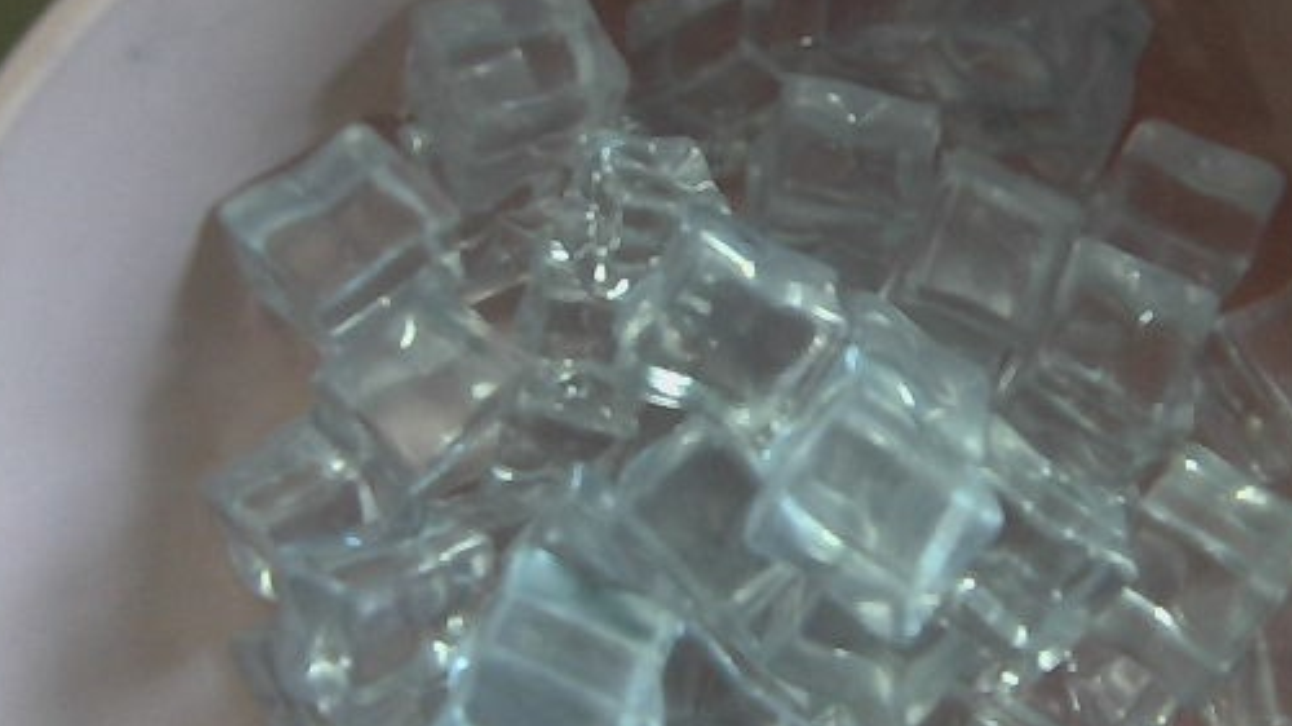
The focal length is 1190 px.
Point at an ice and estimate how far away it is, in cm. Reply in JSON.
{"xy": [352, 220], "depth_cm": 16.5}
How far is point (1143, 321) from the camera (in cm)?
16.1
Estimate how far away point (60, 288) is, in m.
0.138
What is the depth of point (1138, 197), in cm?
16.4
